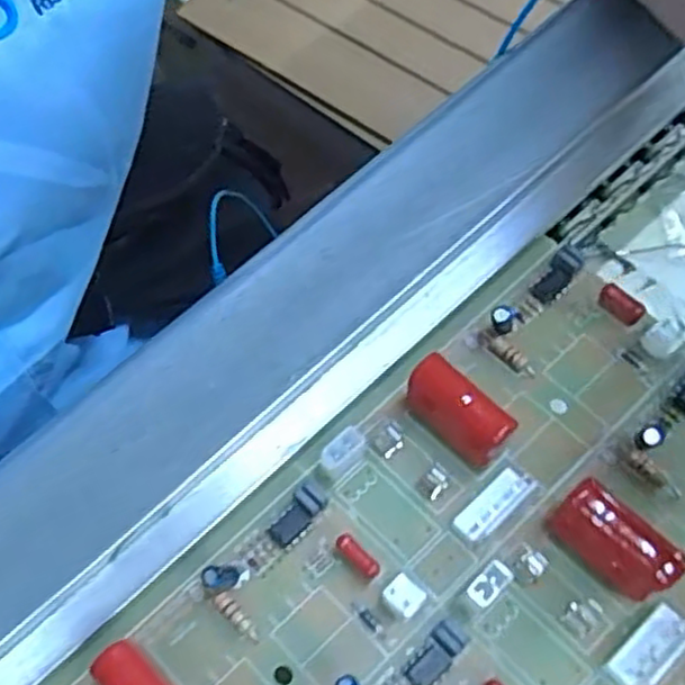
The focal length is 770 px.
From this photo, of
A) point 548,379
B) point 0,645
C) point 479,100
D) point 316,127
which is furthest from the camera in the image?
point 316,127

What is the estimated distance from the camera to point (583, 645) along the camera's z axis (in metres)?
0.17

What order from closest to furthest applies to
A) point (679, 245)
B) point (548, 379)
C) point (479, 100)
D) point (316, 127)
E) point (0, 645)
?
1. point (0, 645)
2. point (548, 379)
3. point (479, 100)
4. point (679, 245)
5. point (316, 127)

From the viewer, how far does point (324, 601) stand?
17.2 centimetres

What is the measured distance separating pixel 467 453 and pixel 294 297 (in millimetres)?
58

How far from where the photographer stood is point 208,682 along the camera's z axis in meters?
0.16

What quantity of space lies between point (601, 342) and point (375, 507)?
2.90 inches

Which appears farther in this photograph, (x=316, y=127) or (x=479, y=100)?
(x=316, y=127)

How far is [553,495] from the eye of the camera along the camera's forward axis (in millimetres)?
187

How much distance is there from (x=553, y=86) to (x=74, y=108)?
134mm

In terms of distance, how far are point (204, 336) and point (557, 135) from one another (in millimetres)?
114

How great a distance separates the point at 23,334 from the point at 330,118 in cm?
36.6

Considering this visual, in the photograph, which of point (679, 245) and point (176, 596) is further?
point (679, 245)

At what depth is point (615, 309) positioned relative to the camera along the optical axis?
21.0 centimetres

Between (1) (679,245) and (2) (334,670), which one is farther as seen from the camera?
(1) (679,245)

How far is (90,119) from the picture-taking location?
8.10 inches

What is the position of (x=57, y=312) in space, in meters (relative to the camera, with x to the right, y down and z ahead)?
(-0.091, -0.009, 0.237)

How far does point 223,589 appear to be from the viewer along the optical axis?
170 millimetres

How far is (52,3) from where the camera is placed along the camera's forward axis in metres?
0.19

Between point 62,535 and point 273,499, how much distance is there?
50mm

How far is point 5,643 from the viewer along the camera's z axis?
155mm

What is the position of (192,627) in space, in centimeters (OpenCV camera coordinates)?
(-3.5, 6.6, 16.8)

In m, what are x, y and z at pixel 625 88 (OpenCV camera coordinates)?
(0.076, -0.068, 0.233)
